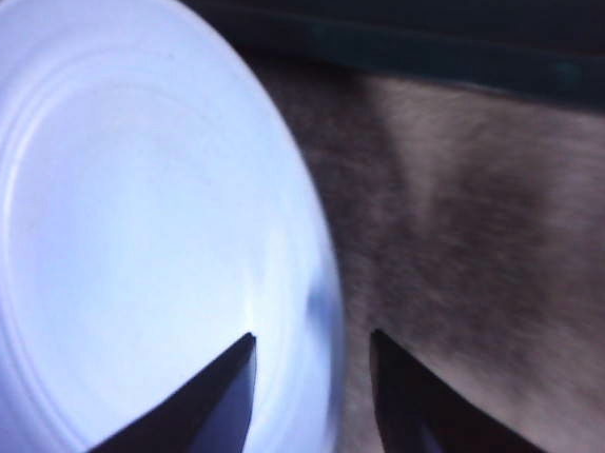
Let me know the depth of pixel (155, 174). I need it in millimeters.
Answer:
166
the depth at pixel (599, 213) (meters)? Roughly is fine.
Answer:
0.11
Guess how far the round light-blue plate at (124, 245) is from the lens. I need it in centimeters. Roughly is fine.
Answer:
17
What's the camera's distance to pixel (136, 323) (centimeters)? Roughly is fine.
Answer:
17
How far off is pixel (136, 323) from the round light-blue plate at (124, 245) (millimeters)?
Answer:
29
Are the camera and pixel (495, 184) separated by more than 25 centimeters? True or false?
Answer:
false
